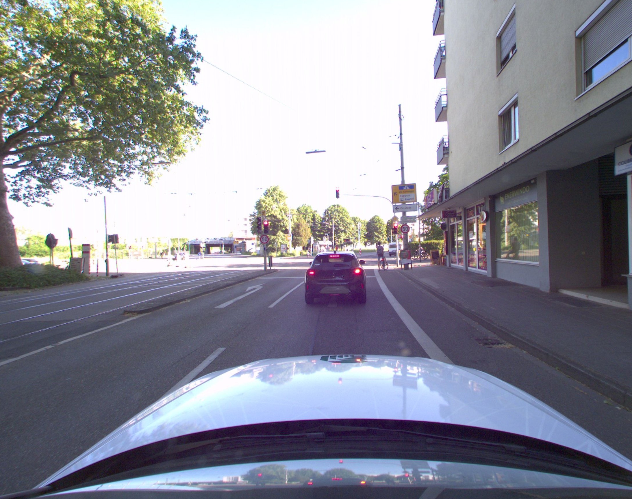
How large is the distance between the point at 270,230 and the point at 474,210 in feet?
175

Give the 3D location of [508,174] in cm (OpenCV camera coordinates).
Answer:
(528, -202, 723)

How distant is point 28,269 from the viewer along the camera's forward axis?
15.8m

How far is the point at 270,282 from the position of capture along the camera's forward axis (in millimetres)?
12921

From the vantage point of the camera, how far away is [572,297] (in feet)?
19.9

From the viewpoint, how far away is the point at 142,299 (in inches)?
369

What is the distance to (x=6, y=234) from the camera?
1615cm

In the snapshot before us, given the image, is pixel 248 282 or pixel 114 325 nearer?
pixel 114 325

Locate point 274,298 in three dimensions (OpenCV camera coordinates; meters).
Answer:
(-1.21, 1.48, 8.72)

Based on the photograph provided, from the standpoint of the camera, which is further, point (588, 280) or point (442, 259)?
point (442, 259)

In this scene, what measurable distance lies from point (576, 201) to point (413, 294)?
490cm

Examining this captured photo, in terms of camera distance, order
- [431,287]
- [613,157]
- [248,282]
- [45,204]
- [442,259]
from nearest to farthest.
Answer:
1. [613,157]
2. [431,287]
3. [248,282]
4. [442,259]
5. [45,204]

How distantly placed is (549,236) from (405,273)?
7.64 metres

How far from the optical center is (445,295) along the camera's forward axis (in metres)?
7.65

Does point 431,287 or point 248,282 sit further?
point 248,282

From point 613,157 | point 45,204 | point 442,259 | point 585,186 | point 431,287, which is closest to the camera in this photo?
point 613,157

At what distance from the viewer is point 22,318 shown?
23.6 feet

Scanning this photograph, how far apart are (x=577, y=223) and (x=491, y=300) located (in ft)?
10.3

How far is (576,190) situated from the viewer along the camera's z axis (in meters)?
6.69

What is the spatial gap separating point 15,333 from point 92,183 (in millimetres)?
20255

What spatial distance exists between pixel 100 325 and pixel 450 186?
52.0 feet

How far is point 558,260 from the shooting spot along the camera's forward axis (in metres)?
6.80

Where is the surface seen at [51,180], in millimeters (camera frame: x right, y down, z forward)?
(-16285, -4230, 18945)
